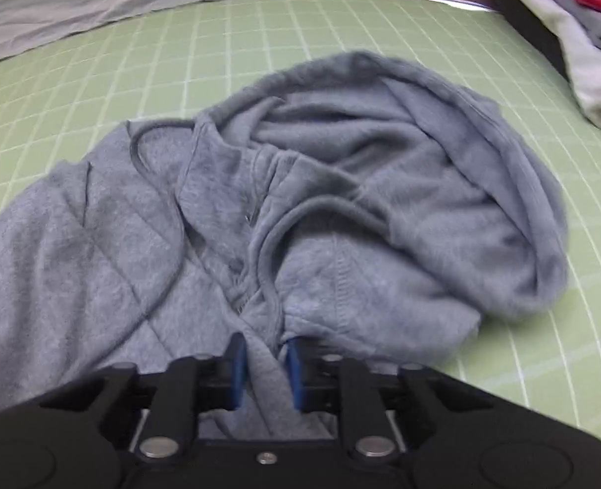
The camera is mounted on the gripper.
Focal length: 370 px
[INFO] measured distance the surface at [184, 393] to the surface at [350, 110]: 22.4 centimetres.
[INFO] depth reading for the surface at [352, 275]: 15.3 centimetres.
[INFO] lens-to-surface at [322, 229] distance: 15.9 centimetres.
